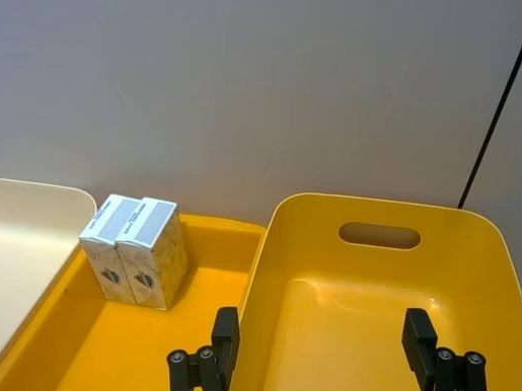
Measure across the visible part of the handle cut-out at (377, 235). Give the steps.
Real size ≈ 8.1 cm
Edge pixels: (339, 231), (419, 240)
Size in the image = sqrt((419 - 339)^2 + (240 - 231)^2) = 81 px
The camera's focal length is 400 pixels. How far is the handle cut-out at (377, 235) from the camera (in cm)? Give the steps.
Depth = focal length * real size / size in the image = 400 * 8.1 / 81 = 40.0 cm
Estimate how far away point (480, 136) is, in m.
0.31
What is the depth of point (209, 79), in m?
0.32
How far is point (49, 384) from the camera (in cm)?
34.4
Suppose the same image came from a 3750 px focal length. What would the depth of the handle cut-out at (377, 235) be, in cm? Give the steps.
Depth = focal length * real size / size in the image = 3750 * 8.1 / 81 = 375.0 cm
